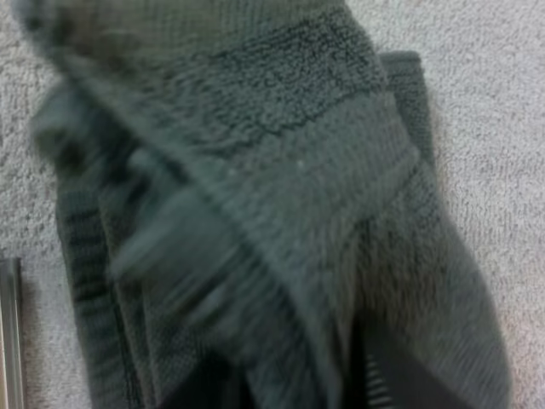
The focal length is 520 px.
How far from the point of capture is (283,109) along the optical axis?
11.3 cm

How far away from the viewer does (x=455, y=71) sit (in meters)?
0.21

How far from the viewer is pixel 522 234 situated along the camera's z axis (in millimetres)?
224

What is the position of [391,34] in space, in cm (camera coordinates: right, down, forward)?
(4.3, -7.2, 21.0)

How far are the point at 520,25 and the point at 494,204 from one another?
74 millimetres

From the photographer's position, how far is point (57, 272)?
0.673 ft

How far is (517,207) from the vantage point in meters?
0.22

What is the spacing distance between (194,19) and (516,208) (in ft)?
0.54

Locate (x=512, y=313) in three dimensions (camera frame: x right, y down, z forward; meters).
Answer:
(0.099, 0.044, 0.227)

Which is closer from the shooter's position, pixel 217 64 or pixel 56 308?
pixel 217 64

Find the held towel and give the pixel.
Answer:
(281, 145)

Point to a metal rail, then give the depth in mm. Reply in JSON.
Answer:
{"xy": [9, 332], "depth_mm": 203}

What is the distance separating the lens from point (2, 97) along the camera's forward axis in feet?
0.66

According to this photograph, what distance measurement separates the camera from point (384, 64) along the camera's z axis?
0.530ft

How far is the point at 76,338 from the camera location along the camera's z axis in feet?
0.68

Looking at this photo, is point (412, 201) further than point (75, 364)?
No

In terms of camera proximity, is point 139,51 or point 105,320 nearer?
point 139,51

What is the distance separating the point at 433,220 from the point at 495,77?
0.10 metres

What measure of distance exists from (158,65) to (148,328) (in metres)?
0.07
